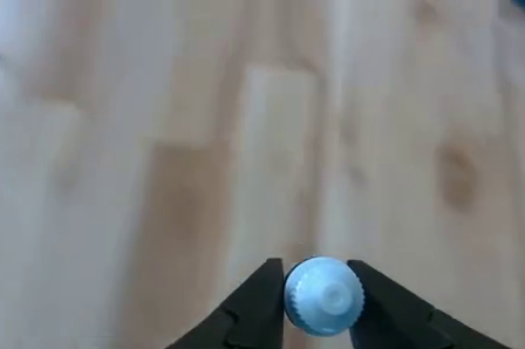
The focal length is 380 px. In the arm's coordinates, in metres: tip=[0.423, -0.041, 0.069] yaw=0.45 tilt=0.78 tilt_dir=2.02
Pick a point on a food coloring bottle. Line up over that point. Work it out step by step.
Food coloring bottle: at (322, 296)
Spot straight below the gripper: (322, 280)
Offset right in the picture: about -0.003 m
Offset up in the picture: about -0.011 m
Picture right, in the arm's axes = (cos(yaw), sin(yaw)) = (cos(0.45), sin(0.45)) = (0.900, 0.435)
Picture up, in the arm's axes = (-sin(yaw), cos(yaw)) = (-0.435, 0.900)
Move = offset right * picture right + offset up * picture up = -0.003 * (0.900, 0.435) + (-0.011) * (-0.435, 0.900) = (0.002, -0.011) m
Target = tip + move = (0.423, -0.041) + (0.002, -0.011) = (0.425, -0.052) m
Distance to move = sqrt(0.002^2 + (-0.011)^2) = 0.011 m
Lined up before moving (within 0.02 m)? 0.011 < 0.02, so yes
